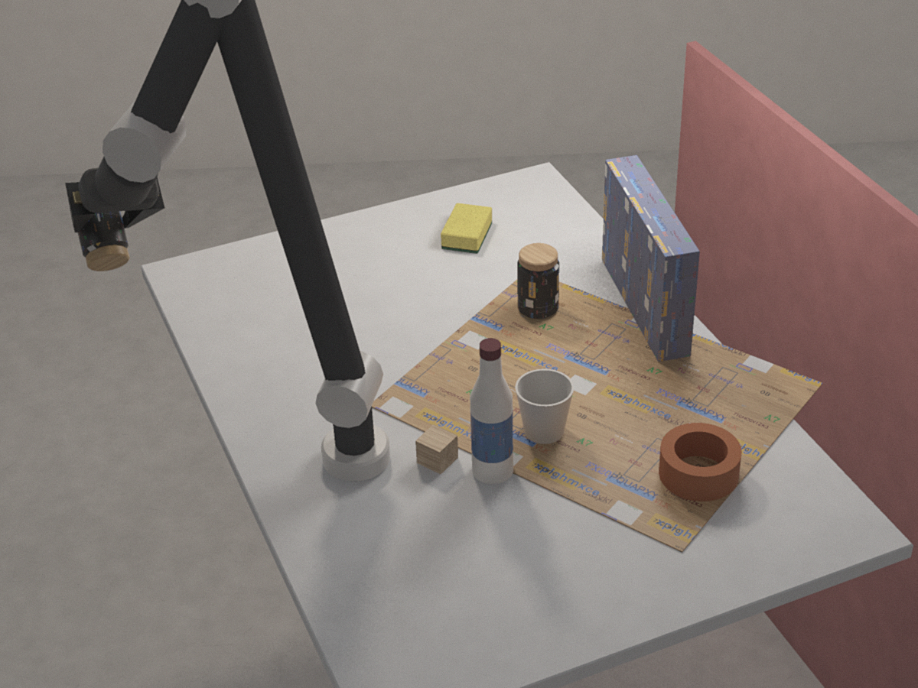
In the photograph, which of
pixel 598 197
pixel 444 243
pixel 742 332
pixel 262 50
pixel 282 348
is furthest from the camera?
pixel 598 197

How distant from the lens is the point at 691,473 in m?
2.082

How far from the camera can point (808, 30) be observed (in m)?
4.473

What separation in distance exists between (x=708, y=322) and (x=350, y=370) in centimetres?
120.3

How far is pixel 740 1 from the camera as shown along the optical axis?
440.9 centimetres

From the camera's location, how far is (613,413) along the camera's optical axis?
2.263m

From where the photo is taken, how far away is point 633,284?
2422mm

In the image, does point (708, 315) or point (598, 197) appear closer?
point (708, 315)

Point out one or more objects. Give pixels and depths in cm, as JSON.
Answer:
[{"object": "cup", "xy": [544, 404], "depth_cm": 224.3}, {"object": "box", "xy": [649, 258], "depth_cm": 230.9}]

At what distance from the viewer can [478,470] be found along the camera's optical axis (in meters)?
2.142

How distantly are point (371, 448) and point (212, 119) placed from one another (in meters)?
2.654

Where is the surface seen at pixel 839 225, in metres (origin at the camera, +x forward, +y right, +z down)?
(2.523, 0.644, -0.201)

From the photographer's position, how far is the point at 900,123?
4.679 meters

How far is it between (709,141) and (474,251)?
564 millimetres

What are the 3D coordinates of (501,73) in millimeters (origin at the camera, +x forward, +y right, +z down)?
(4533, 129, -822)

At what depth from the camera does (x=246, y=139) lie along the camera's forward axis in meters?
4.647

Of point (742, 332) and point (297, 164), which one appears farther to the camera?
point (742, 332)

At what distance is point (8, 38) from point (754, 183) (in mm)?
2587
